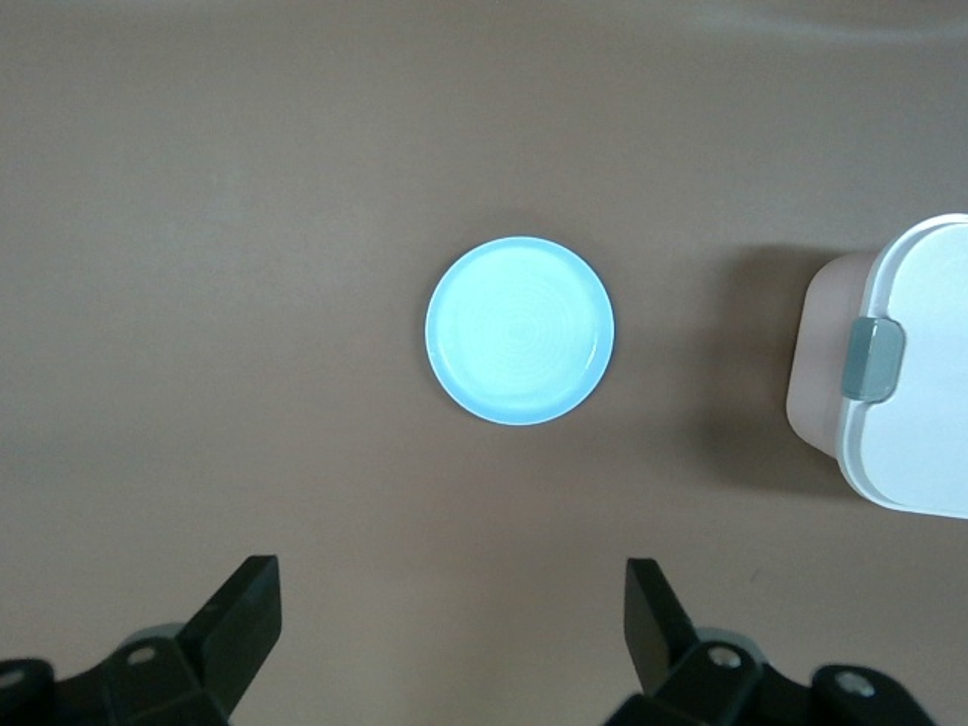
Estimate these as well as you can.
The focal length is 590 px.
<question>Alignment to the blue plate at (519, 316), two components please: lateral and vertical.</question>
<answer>Right by 40mm, then up by 77mm</answer>
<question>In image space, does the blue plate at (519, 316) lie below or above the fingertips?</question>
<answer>Above</answer>
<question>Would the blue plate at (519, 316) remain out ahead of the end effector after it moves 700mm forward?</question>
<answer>No</answer>
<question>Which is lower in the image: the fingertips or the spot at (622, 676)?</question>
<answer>The spot at (622, 676)</answer>
